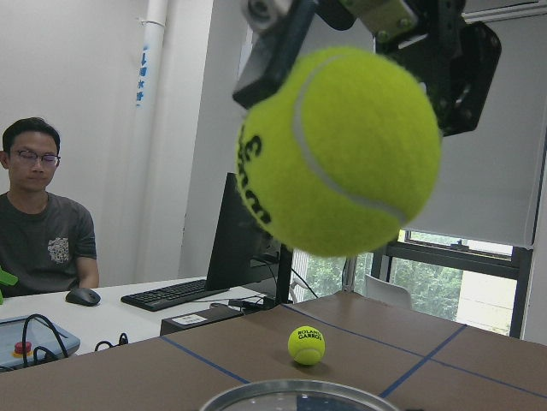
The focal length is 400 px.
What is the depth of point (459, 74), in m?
0.195
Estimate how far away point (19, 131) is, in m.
1.409
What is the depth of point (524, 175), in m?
2.233
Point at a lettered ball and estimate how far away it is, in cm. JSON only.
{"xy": [338, 151], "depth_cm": 10.9}
